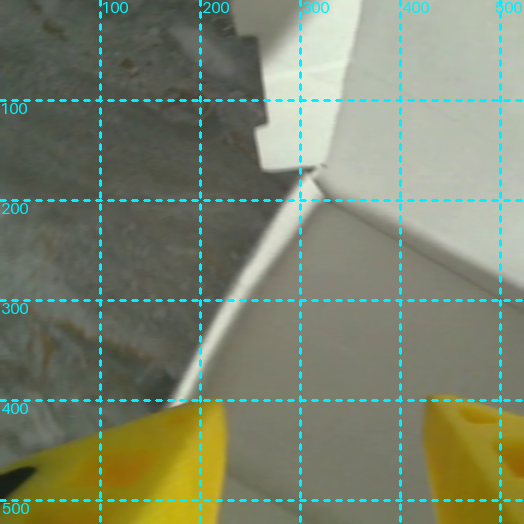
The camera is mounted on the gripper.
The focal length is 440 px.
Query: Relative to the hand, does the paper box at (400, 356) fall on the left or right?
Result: right
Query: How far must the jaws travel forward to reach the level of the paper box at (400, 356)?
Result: 96 mm
